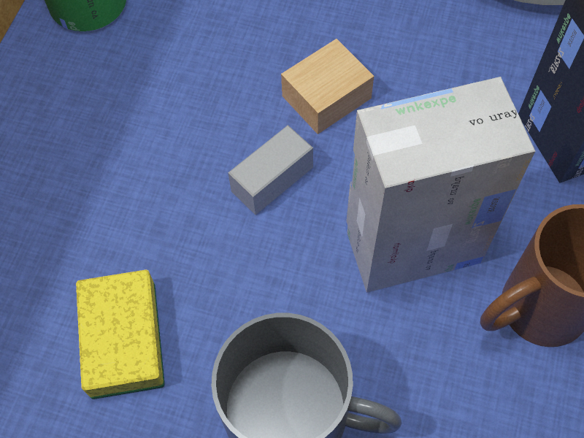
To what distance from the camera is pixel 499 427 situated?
1.950 feet

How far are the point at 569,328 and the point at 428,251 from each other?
114 mm

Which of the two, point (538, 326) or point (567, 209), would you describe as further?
point (538, 326)

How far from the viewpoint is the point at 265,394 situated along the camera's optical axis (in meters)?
0.604

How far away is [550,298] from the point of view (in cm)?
55.0

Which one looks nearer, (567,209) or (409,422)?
(567,209)

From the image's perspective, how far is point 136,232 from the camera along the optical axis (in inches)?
26.35

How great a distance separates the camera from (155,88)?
73.3 cm

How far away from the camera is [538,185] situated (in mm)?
682

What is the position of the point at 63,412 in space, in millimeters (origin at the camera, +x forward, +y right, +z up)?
(605, -169, -144)

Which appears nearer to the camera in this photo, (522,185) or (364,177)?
(364,177)

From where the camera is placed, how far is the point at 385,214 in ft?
1.706

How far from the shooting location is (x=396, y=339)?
0.625 metres

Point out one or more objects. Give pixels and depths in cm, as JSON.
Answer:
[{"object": "block", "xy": [327, 85], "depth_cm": 69.1}]

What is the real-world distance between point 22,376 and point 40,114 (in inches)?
9.35

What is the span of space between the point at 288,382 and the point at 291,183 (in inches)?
6.64

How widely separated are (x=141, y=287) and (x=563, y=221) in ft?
1.021

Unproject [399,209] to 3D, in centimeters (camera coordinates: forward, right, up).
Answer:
(51.9, 6.9, 0.6)
